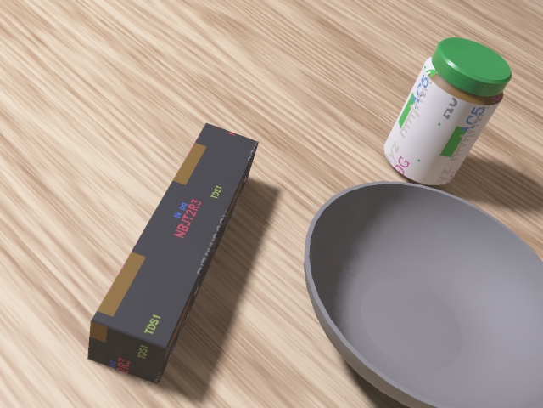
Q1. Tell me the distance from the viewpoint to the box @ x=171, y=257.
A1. 35.2cm.

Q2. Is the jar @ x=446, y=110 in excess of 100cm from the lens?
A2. No.

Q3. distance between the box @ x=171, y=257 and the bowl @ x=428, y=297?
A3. 19.0cm.

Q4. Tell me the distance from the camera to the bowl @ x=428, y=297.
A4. 43.0cm.

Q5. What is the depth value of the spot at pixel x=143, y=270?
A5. 34.1cm.

